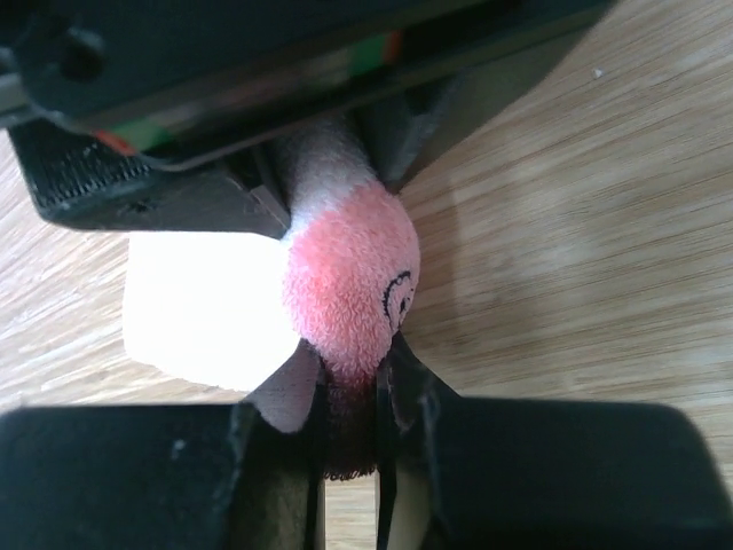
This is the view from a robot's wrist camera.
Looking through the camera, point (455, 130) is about 78 millimetres away.
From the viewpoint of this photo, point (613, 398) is 120 millimetres away.
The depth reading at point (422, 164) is 94 millimetres.
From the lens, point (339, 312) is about 106 millimetres away.
